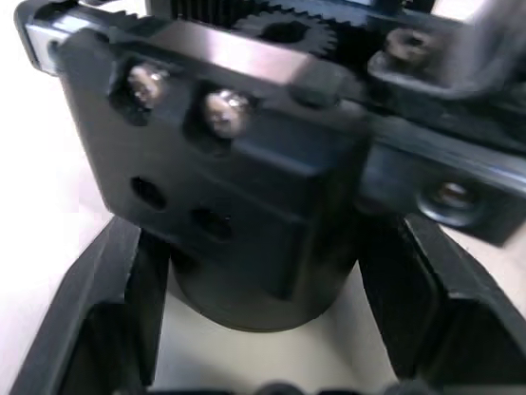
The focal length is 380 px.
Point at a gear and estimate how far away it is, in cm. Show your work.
Position in the image: (299, 31)
Edge pixels: (247, 17), (336, 42)
Size in pixels = sqrt((336 - 247)^2 + (42 - 17)^2) = 92 px
True size: about 1.4 cm
Distance from the camera = focal length * true size / size in pixels = 380 * 1.4 / 92 = 5.8 cm
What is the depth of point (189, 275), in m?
0.077
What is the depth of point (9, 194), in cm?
11.3
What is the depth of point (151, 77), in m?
0.049
